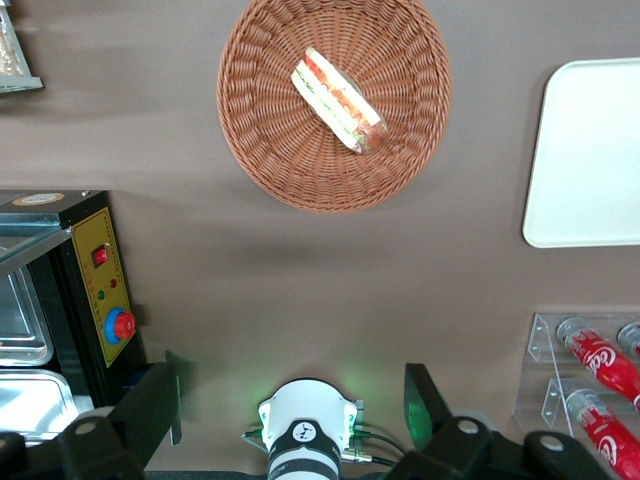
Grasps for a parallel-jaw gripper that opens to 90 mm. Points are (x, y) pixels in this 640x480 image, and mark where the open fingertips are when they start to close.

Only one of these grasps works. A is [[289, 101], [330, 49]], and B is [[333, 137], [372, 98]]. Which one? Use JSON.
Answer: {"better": "B", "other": "off_balance"}

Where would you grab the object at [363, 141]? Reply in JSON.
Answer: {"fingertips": [[316, 126], [358, 75]]}

